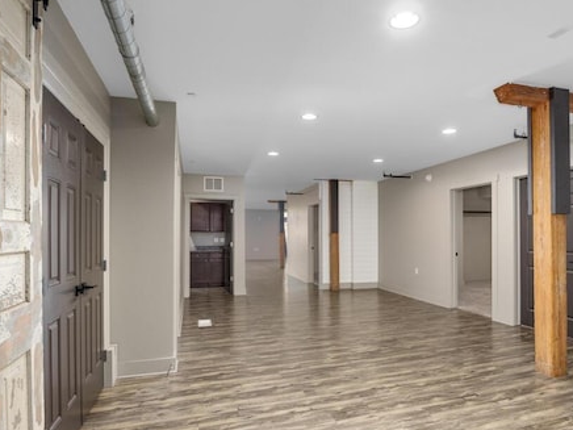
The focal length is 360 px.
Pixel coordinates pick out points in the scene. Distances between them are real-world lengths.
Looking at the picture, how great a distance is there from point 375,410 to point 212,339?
2.48 metres

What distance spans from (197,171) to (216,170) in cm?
43

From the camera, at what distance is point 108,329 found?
3182mm

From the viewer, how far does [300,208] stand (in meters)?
10.5

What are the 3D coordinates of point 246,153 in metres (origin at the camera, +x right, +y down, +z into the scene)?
(-0.61, -0.95, 5.68)

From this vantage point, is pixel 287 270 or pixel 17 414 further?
pixel 287 270

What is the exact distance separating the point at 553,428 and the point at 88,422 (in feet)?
10.5

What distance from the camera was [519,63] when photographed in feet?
8.90

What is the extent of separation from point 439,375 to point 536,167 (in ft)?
7.17

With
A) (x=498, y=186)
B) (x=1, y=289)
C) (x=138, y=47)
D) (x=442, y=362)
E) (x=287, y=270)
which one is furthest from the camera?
(x=287, y=270)

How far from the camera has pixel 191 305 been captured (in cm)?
666

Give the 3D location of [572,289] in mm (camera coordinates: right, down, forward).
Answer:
(3560, 936, 4197)

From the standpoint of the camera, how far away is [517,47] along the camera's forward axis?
8.15 feet

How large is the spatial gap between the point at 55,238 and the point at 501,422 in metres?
3.10

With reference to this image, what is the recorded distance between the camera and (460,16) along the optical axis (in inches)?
83.5

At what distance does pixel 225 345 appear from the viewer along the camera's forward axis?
420cm

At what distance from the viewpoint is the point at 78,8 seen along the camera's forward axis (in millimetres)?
2139

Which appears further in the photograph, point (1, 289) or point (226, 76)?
point (226, 76)

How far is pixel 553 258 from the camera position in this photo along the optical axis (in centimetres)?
315

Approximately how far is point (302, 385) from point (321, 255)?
5.47 m

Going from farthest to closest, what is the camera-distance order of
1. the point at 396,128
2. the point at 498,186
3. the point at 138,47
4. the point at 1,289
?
the point at 498,186, the point at 396,128, the point at 138,47, the point at 1,289

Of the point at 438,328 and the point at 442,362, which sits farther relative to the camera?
the point at 438,328

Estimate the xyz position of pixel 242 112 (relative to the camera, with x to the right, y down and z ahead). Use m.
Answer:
(-0.45, -1.06, 3.84)
